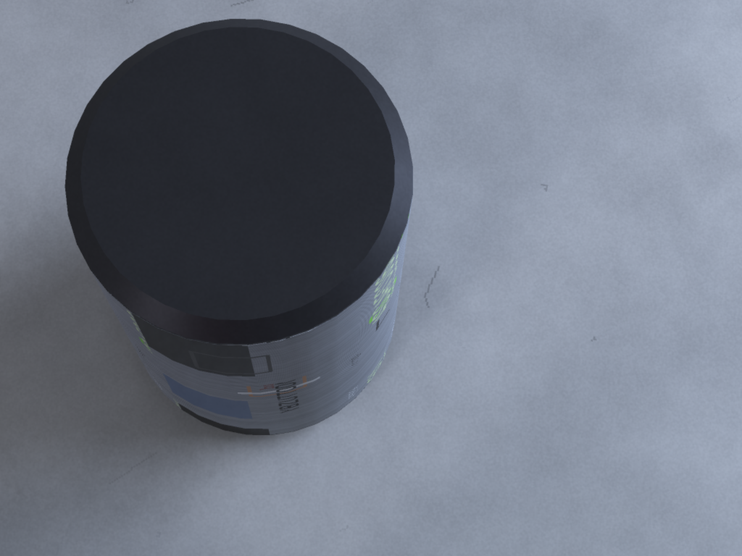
distance from camera to the can at (246,219): 11.9 in.
the surface at (280,18) farther than the surface at (279,27) by: 4.7 in.
measured depth of the surface at (296,21): 17.2 in.
